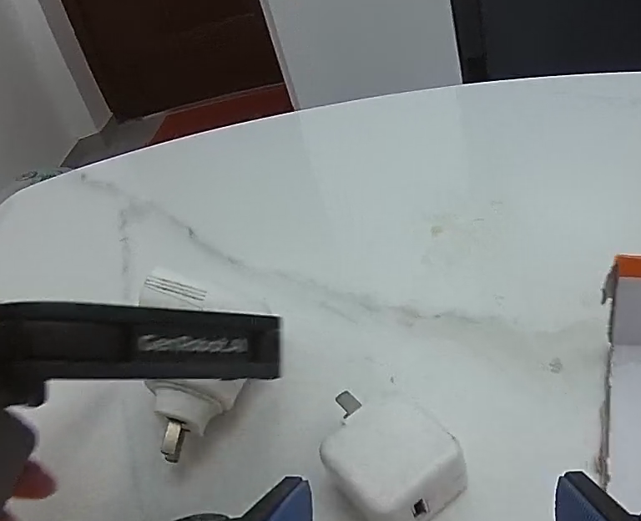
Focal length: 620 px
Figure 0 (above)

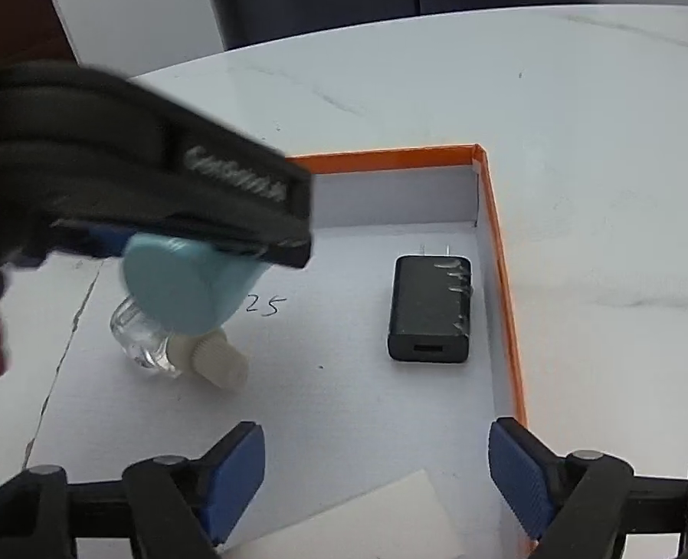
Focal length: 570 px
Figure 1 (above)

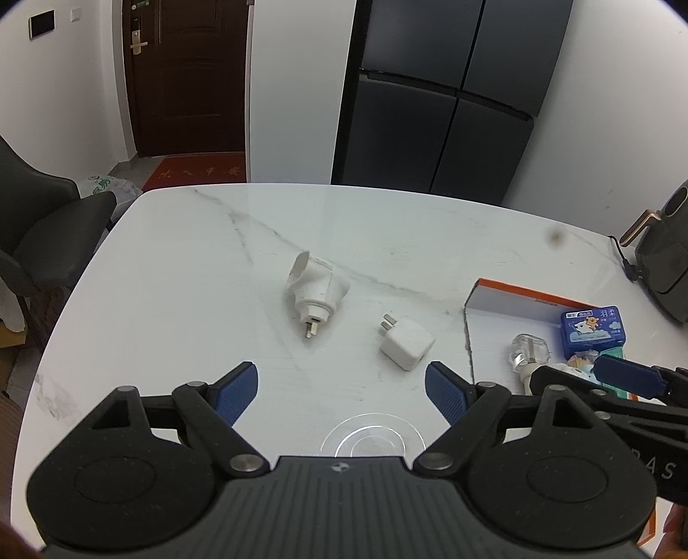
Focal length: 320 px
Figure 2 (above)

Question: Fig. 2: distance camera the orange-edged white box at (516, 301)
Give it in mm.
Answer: 353 millimeters

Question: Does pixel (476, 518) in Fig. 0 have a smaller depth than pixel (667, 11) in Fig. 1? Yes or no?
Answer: Yes

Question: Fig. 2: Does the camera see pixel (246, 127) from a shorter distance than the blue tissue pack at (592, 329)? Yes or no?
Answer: No

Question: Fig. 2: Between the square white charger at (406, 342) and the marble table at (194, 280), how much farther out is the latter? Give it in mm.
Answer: 49 millimeters

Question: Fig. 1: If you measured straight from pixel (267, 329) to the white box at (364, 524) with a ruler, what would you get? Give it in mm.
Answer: 108 millimeters

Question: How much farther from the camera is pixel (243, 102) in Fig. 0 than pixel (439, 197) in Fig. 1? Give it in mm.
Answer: 1936 millimeters

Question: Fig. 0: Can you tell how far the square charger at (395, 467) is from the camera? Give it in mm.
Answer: 201 millimeters

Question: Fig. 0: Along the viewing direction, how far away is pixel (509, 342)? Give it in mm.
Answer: 260 millimeters

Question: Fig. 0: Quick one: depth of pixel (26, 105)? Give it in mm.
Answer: 2030 millimeters

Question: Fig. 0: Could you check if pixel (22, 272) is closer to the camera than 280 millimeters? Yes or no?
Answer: No

